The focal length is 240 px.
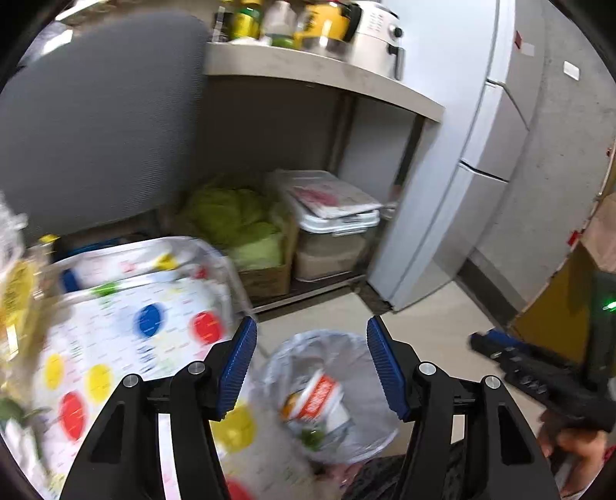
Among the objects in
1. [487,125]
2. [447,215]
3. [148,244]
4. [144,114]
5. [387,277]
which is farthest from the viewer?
[387,277]

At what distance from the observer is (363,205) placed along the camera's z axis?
0.68m

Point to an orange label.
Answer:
[322,400]

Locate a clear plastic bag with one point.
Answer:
(358, 385)

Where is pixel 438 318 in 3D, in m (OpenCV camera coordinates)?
(0.546, 0.236, 0.889)

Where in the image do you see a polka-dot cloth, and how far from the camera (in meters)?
[127,339], 0.184 meters

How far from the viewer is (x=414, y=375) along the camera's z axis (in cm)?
7.1

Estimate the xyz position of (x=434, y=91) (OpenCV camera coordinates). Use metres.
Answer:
(0.357, -0.494, 0.482)

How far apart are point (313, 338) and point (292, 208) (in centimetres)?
36.4

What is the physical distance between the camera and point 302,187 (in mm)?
714

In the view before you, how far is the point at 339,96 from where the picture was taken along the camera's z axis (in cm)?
73.4

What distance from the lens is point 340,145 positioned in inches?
34.21

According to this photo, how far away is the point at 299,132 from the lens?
780mm

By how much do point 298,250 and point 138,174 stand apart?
0.53m

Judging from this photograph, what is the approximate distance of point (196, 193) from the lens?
1.911 feet

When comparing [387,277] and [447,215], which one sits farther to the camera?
[387,277]

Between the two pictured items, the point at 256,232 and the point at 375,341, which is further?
the point at 256,232

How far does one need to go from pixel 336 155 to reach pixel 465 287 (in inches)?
36.58

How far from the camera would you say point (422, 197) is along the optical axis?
0.65 m

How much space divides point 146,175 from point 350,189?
2.200 feet
